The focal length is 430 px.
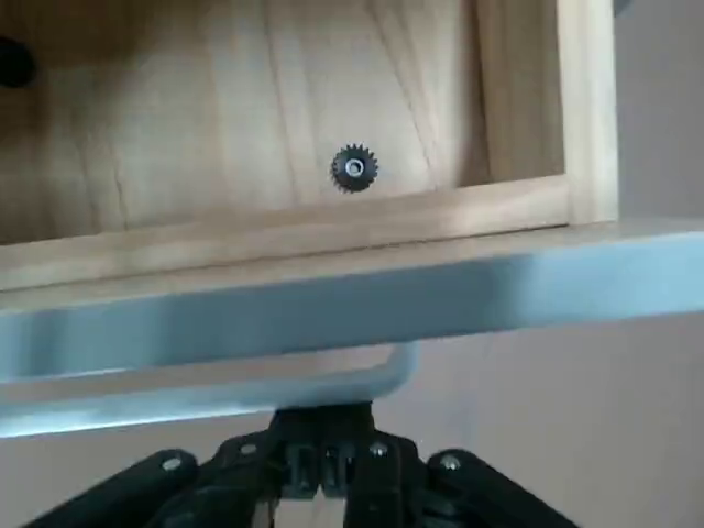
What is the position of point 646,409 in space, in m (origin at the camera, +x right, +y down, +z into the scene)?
(0.273, 0.133, 0.396)

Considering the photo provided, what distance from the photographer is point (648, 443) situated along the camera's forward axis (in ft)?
1.313

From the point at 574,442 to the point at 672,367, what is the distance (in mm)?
113

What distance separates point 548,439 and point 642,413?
0.091 m

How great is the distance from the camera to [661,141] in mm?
366

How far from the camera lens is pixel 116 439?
42.9cm

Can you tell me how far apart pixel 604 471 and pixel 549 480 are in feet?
0.172

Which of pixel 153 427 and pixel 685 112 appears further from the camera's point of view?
pixel 153 427

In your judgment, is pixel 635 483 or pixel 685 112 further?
pixel 635 483

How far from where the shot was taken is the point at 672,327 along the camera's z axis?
1.265ft

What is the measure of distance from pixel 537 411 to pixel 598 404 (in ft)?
0.189

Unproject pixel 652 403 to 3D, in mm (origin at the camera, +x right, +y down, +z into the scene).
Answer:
(279, 126, 395)

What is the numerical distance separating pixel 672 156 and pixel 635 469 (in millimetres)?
292

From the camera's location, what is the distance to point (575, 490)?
1.344 feet

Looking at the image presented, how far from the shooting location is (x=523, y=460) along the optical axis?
0.408 m

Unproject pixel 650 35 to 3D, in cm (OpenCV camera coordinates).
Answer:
(24.9, -19.7, 35.6)

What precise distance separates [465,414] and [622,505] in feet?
0.584

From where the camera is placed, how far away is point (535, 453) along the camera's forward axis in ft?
1.336

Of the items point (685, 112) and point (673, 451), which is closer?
point (685, 112)

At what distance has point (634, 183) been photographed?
1.219 feet

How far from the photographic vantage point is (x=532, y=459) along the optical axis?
1.338ft
